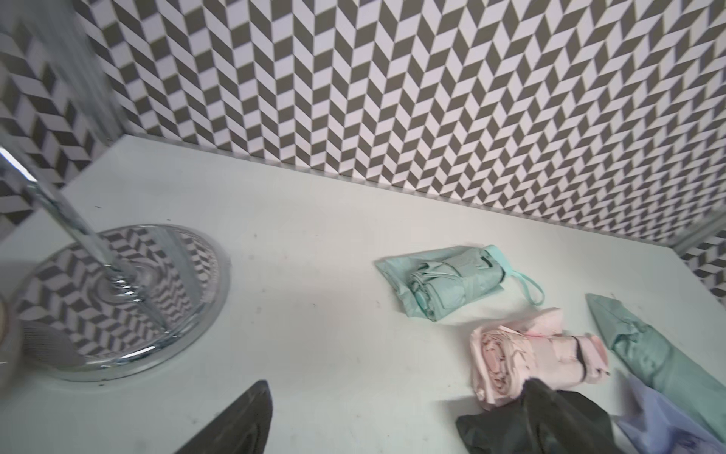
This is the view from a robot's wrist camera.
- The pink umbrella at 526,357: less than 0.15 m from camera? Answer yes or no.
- No.
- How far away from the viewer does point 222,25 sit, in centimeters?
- Approximately 32.3 cm.
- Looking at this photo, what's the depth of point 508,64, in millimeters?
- Somewhere near 367 mm.
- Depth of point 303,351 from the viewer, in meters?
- Around 0.267 m.
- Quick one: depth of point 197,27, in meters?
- Depth: 0.324 m.
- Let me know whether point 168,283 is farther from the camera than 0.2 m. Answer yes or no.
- Yes.
